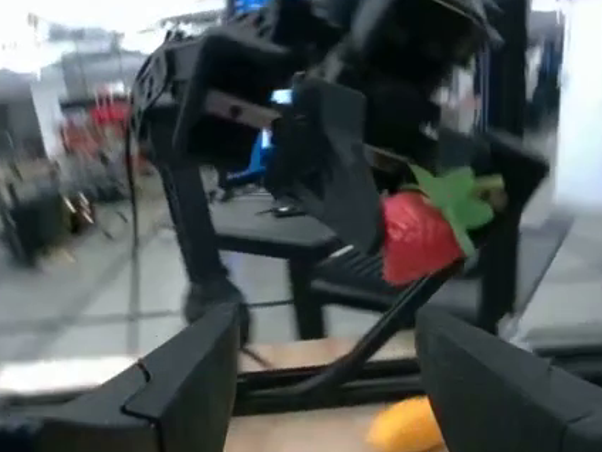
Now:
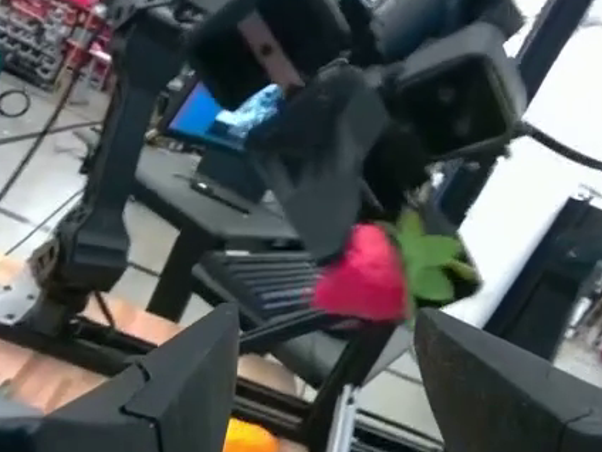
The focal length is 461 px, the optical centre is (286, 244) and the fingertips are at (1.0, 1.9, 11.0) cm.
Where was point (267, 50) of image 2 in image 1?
[237, 111]
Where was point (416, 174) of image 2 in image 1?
[425, 109]
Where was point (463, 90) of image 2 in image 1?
[414, 21]
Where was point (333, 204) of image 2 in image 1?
[352, 198]
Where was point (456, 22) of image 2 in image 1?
out of view
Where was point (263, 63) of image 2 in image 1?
[241, 121]
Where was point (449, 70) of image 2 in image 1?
[391, 15]
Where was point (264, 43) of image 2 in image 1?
[231, 107]
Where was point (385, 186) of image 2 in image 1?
[403, 140]
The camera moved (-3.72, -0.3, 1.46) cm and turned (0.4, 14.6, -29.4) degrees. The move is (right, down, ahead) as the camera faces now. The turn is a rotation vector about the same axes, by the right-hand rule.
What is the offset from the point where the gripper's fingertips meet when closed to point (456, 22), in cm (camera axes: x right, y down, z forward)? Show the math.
In image 1: out of view, so can't triangulate
Depth ≈ 25.0 cm
Right of the camera ≈ 9.3 cm
Down from the camera ≈ -12.2 cm
From the fingertips = (right, down, depth) - fingertips = (9.3, -12.2, 25.0) - (1.0, 1.9, 11.0) = (8.3, -14.1, 14.0) cm
Between the fingers? no
